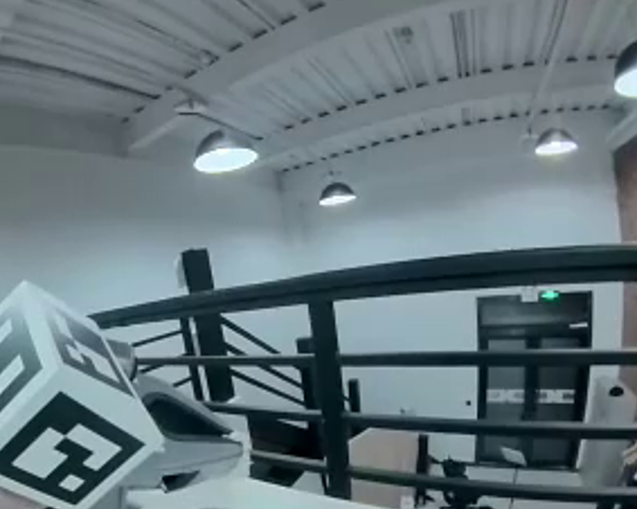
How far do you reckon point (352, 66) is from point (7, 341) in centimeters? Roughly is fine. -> 422 cm
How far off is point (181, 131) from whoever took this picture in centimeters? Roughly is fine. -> 426 cm
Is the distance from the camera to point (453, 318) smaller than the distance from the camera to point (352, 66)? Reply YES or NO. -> NO
